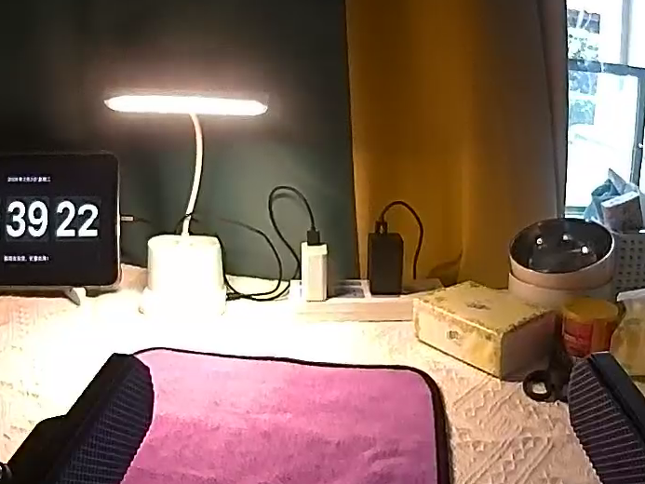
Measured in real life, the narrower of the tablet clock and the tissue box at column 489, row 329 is the tissue box.
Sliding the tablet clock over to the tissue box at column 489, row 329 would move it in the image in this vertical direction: down.
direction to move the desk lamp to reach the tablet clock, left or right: left
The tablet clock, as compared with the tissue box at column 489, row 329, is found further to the left in the image.
